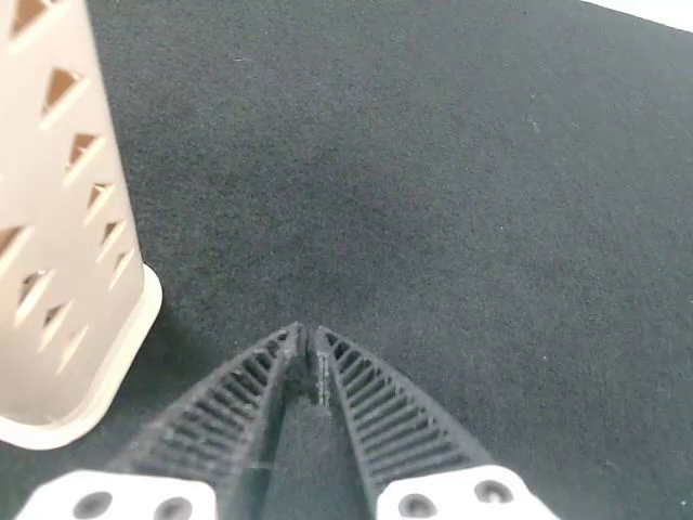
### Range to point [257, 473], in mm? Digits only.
94

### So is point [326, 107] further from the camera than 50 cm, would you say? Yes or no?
No

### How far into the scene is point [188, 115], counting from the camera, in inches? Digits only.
9.9

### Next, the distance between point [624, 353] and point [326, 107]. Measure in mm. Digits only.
198

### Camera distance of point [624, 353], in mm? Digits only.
235

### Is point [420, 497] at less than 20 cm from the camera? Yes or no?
Yes

